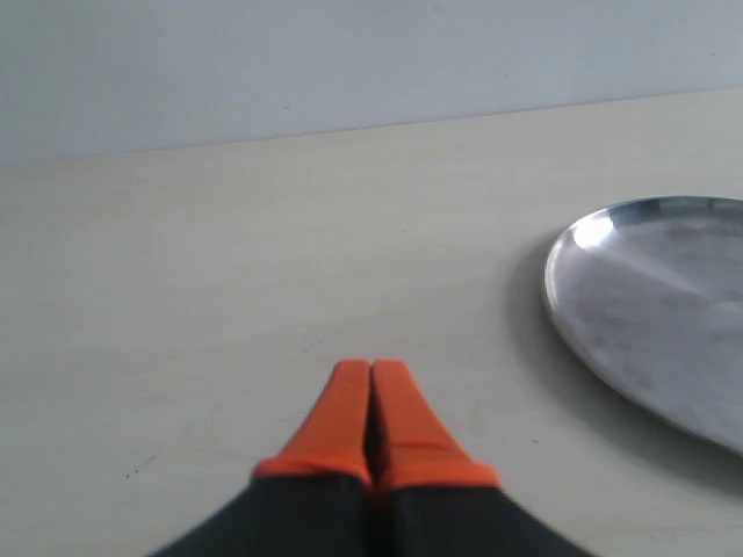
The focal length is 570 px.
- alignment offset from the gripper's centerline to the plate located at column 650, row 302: right by 188mm and down by 96mm
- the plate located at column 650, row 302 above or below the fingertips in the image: above
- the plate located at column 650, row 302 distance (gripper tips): 328mm
